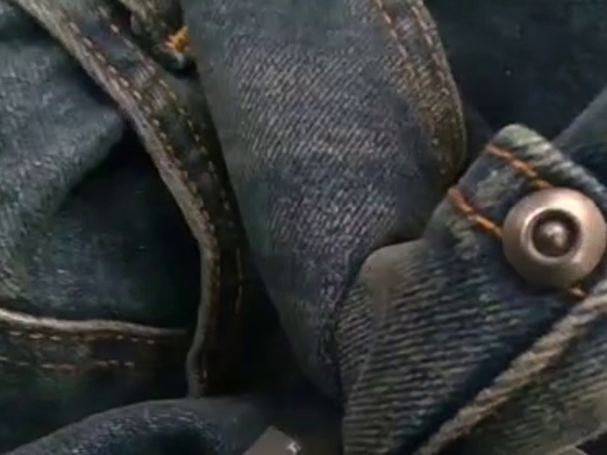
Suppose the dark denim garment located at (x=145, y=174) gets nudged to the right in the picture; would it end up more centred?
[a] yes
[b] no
[a] yes

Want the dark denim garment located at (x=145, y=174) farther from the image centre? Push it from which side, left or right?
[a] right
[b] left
[a] right

